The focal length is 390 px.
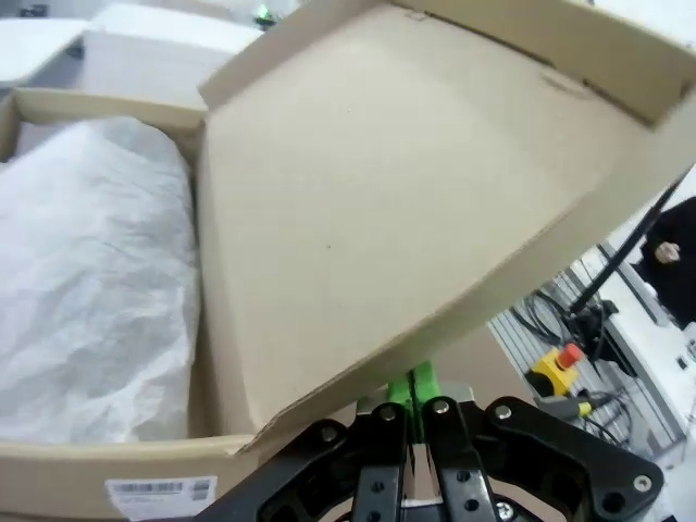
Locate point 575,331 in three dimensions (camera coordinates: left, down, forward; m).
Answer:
(-0.578, 0.162, 0.885)

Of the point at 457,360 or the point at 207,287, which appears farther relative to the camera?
the point at 457,360

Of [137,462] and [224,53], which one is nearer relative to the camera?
[137,462]

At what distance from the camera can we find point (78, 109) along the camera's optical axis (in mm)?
289

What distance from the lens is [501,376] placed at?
0.444m

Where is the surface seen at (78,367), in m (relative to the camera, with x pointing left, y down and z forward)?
(0.140, 0.052, 0.166)

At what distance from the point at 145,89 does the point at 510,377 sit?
0.615 m

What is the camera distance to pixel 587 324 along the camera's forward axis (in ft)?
2.808

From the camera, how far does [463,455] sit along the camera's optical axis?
3.34 inches

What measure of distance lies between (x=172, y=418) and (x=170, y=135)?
283mm

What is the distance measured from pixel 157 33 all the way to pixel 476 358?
1.990 ft

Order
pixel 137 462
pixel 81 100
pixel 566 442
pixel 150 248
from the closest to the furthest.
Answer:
pixel 566 442, pixel 137 462, pixel 150 248, pixel 81 100

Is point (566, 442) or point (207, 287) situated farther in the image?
point (207, 287)

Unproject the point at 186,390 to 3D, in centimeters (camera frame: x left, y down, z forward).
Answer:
(9.3, 7.1, 20.6)

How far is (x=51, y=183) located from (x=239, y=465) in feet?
0.725

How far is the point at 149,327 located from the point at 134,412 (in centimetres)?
6.0

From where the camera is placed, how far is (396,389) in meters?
0.124

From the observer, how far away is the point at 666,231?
45.82 inches

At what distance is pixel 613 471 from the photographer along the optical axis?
0.067 m

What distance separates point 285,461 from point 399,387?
47mm

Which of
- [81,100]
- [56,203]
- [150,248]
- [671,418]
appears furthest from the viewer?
[671,418]

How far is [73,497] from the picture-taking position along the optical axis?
0.417 ft

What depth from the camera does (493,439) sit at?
0.096 metres
